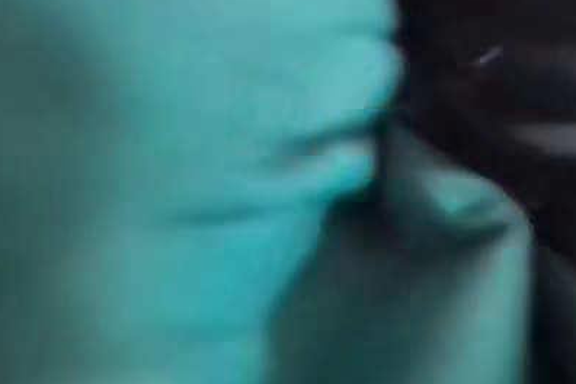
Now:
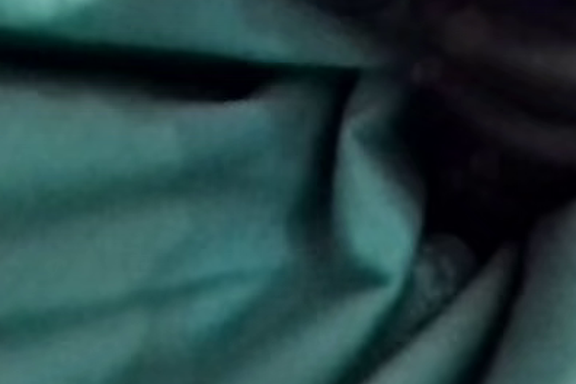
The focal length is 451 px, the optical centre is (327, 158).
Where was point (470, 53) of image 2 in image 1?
moved
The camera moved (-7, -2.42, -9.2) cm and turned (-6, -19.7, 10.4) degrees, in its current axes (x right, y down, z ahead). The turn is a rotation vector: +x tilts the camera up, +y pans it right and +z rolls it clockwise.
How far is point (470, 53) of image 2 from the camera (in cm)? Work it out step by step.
Same point in image 1: it moved, so can't triangulate
Depth ≈ 7.1 cm
